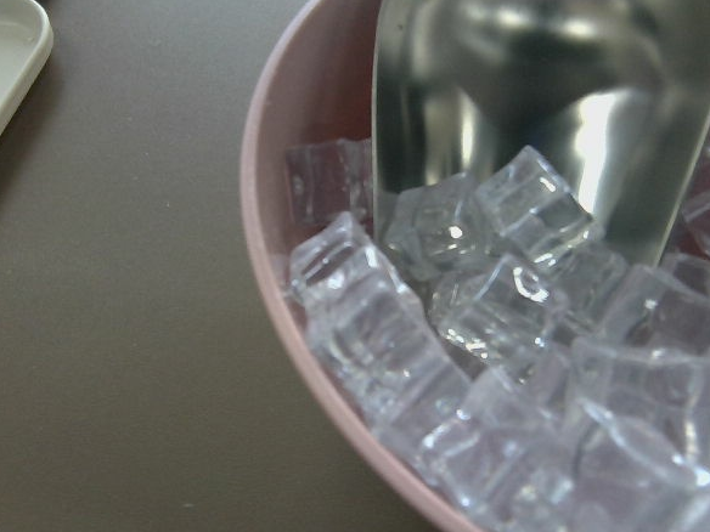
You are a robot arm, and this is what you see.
**From the viewpoint of this shot, is the scoop near (545,103) under 30 centimetres away?**
Yes.

**What's the depth to pixel (209,38)?**
Relative to the camera, pixel (209,38) sits at a depth of 28.2 centimetres.

**How much farther into the scene does pixel (261,518) lie than pixel (562,372)?**
Relative to pixel (562,372), pixel (261,518) is further back by 3.9 centimetres.

**Estimate the real-world distance between the scoop near (545,103) and pixel (384,375).**
The vector from the scoop near (545,103) to pixel (384,375) has a length of 9.7 centimetres.

**Estimate depth: pixel (100,375).**
The depth at pixel (100,375) is 20.8 centimetres.

**depth check: pixel (512,464) vs pixel (280,413), which is farther**
Comparing pixel (512,464) with pixel (280,413), the object at greater depth is pixel (280,413).

**Could you estimate how far pixel (384,375) is from the camera?**
The range from the camera to pixel (384,375) is 13.2 centimetres.

